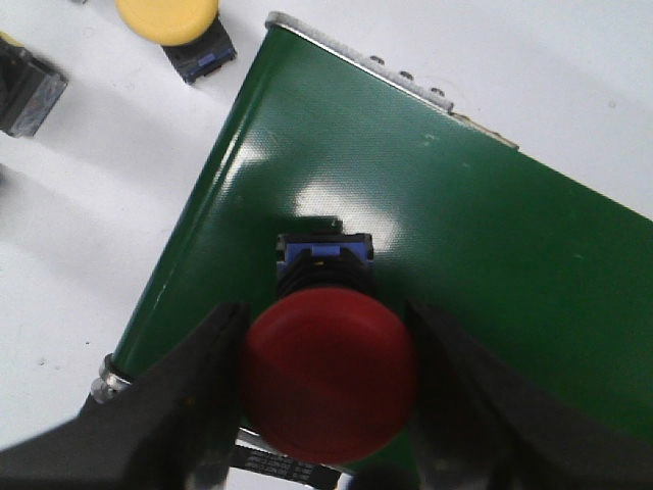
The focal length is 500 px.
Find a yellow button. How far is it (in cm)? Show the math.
Position in the image: (170, 22)
Opposite edges: (126, 22), (211, 22)
Size in pixels = 211 − 126 = 85 px
Real size ≈ 3.1 cm
Depth = focal length × real size ÷ size in pixels = 500 × 3.1 ÷ 85 = 18.2 cm
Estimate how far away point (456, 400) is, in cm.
8.9
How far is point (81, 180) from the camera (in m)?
0.257
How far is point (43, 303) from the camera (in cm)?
26.0
